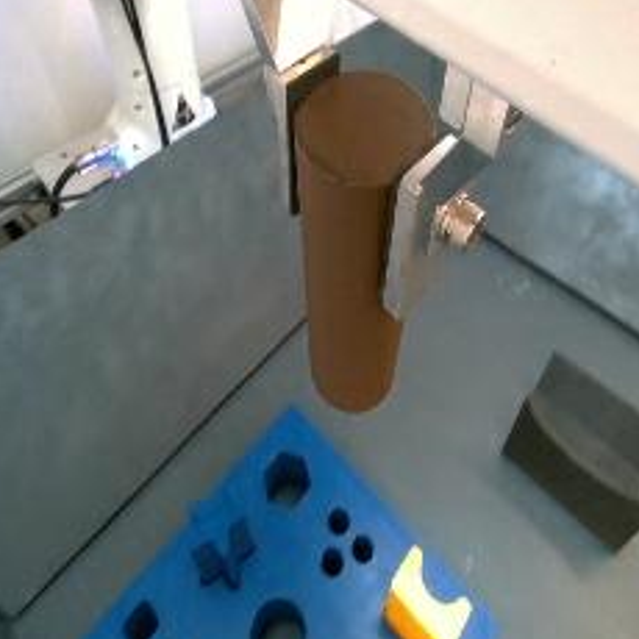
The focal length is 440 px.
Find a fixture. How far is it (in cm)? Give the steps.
Position in the image: (590, 445)
Edge pixels: (550, 493), (629, 407)
Apparent size = √((629 - 550)² + (493 - 407)²) = 117 px
True size ≈ 11.2 cm
Distance from the camera = focal length × true size / apparent size = 440 × 11.2 / 117 = 42.1 cm
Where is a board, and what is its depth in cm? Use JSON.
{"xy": [270, 565], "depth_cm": 35.2}
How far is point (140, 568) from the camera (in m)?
0.399
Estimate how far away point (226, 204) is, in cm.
49.3
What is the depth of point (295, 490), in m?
0.436
